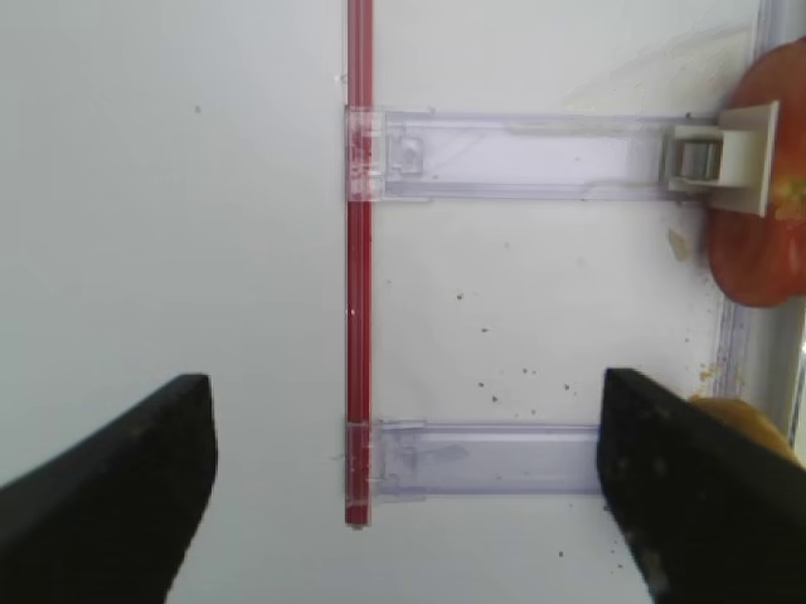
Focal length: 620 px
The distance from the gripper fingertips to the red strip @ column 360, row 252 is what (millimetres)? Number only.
151

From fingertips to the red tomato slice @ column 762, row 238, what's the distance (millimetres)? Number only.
165

